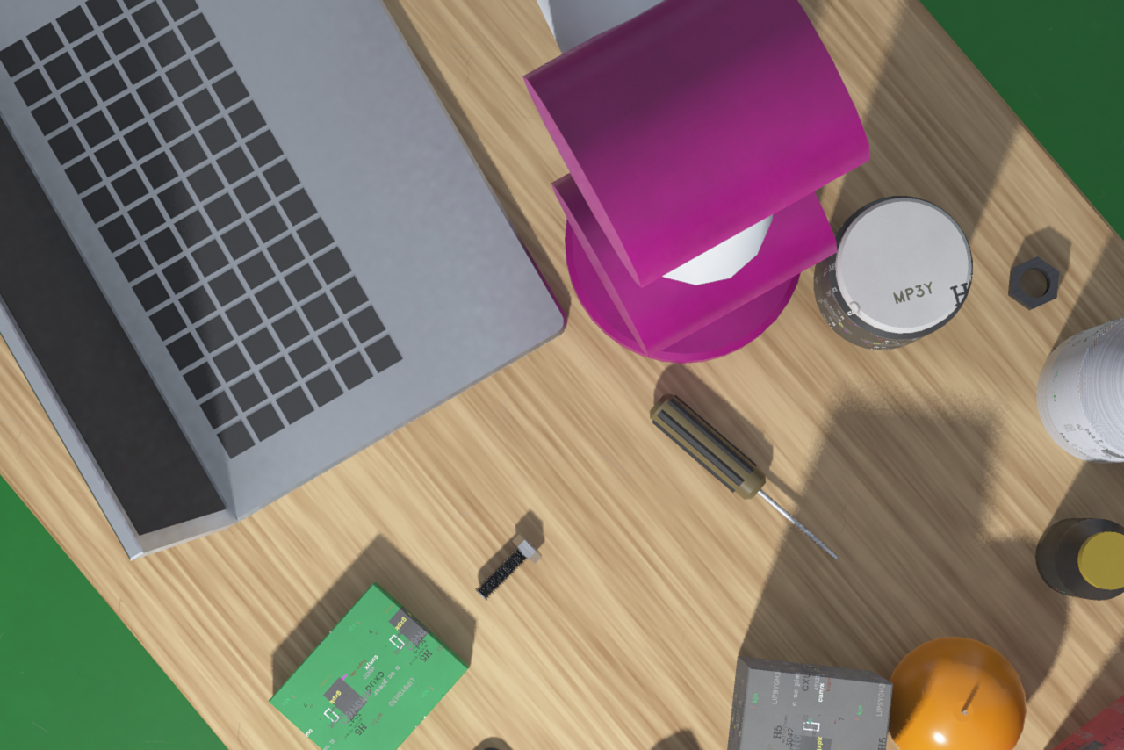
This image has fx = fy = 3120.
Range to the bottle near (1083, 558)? 5.3 feet
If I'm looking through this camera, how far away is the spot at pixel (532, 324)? 5.7 feet
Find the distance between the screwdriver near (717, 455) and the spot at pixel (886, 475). 0.3 feet
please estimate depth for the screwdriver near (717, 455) 5.7 feet
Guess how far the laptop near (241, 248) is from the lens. 5.7 feet
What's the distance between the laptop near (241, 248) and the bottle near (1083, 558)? 1.6 feet
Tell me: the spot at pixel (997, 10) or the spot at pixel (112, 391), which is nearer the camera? the spot at pixel (112, 391)
